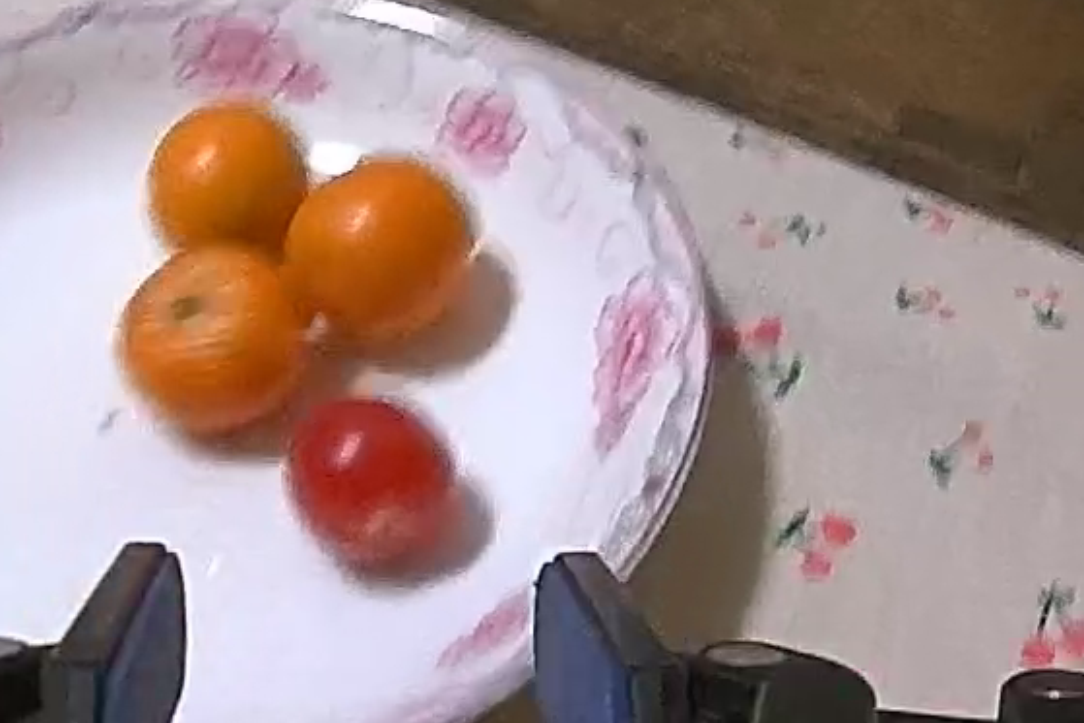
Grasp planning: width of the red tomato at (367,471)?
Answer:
26 millimeters
